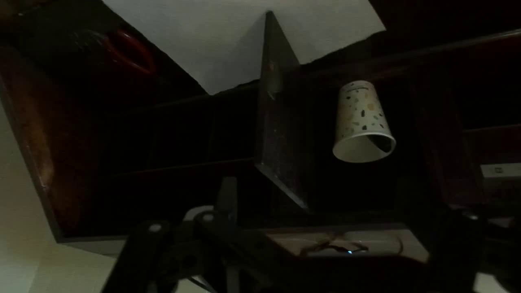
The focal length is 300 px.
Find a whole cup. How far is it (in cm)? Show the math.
Position in the image: (360, 118)
Endpoints: (336, 119), (388, 125)
Size in the image = √((388 - 336)² + (125 - 119)²) = 52 px
True size ≈ 7.4 cm
Depth = focal length · true size / size in the image = 300 · 7.4 / 52 = 42.7 cm
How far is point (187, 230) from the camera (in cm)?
11.4
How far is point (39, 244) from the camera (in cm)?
80.3
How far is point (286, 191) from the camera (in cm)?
31.8
